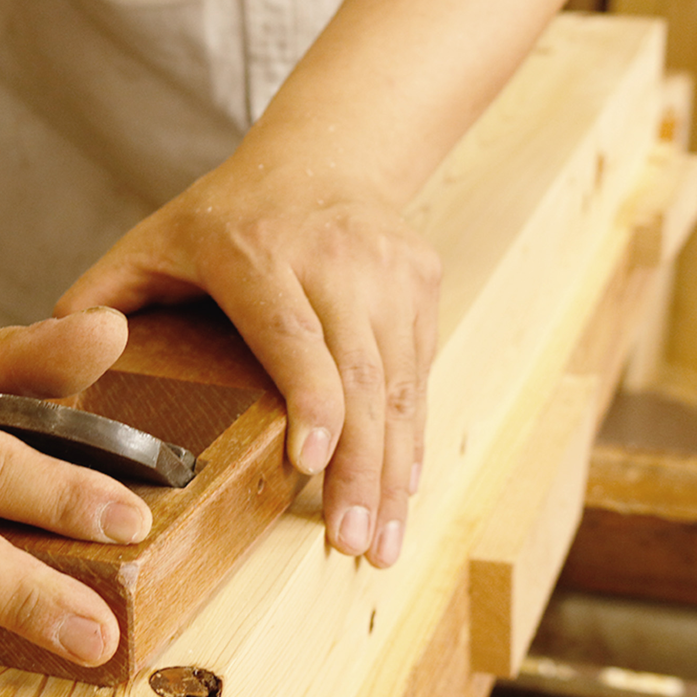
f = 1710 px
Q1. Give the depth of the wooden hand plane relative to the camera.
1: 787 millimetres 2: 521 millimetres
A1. 2: 521 millimetres

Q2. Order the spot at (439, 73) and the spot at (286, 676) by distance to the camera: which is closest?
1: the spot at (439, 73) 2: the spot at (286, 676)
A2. 2: the spot at (286, 676)

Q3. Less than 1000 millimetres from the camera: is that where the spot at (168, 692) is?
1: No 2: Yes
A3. 2: Yes

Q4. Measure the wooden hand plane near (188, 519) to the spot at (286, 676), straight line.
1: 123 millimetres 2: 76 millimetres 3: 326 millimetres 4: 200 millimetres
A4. 2: 76 millimetres

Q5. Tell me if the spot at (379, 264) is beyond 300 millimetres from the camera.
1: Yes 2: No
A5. 1: Yes

